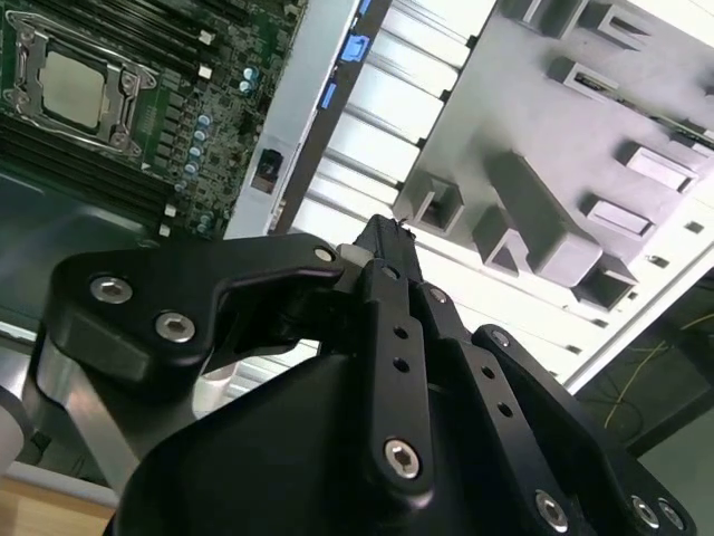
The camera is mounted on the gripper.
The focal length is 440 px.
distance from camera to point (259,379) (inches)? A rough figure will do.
19 in
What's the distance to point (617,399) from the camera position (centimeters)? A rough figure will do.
161 cm
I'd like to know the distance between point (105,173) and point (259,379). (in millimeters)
260 mm
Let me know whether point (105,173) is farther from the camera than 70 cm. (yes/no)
no
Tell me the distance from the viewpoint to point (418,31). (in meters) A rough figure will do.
0.31 m
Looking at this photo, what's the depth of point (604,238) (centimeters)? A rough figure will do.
38 cm
